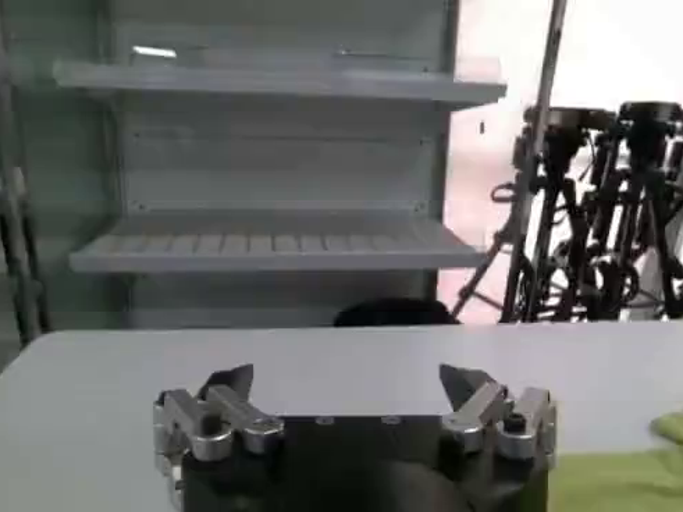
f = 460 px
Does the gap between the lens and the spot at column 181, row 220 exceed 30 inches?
Yes
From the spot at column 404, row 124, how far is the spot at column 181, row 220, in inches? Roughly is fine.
Straight-line distance, the spot at column 404, row 124 to the spot at column 181, row 220: 26 inches.
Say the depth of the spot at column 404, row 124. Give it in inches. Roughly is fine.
The spot at column 404, row 124 lies at roughly 50 inches from the camera.
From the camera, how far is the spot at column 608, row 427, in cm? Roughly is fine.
The z-distance from the camera to the spot at column 608, row 427 is 39 centimetres.
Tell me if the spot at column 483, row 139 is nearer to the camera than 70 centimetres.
No
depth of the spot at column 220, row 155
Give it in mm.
Relative to the camera, the spot at column 220, row 155 sits at a depth of 1213 millimetres.
